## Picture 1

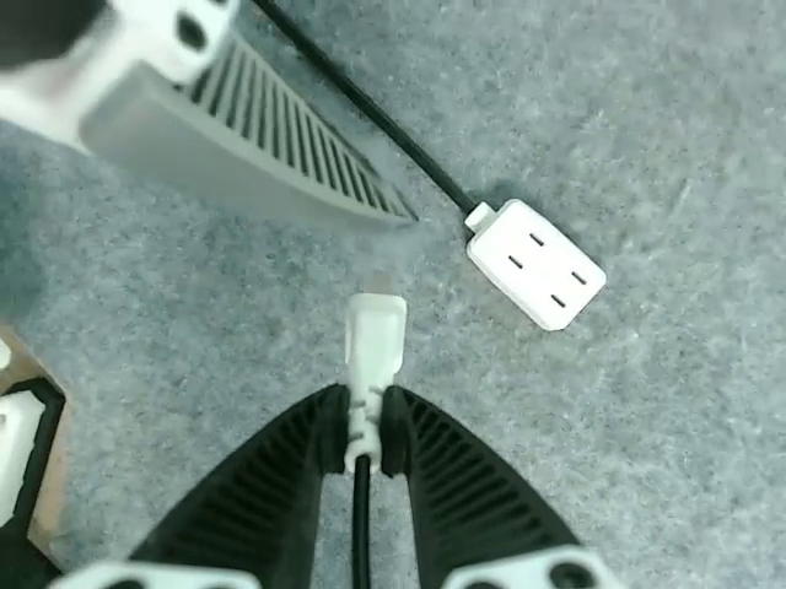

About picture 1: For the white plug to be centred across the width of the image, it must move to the left.
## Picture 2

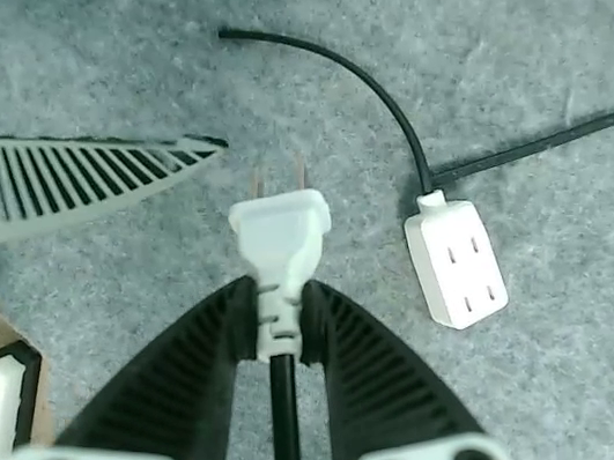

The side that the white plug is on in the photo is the right.
